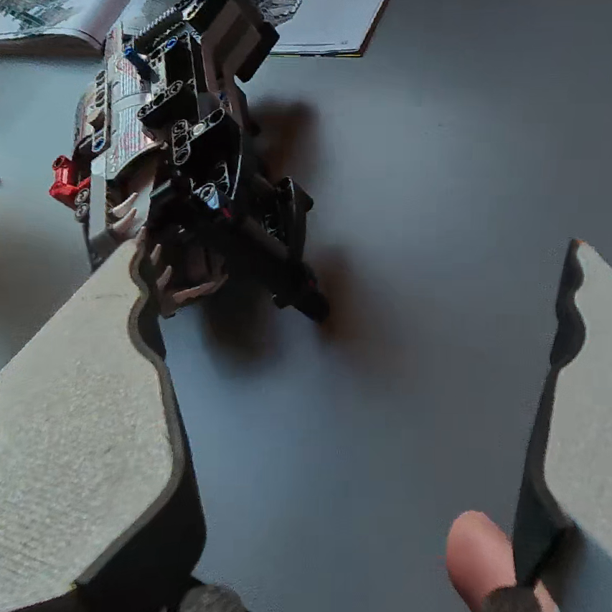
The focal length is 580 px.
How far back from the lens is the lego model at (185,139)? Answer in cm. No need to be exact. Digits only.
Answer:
20
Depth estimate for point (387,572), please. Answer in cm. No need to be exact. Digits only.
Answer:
18
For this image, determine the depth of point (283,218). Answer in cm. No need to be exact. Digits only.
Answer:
22
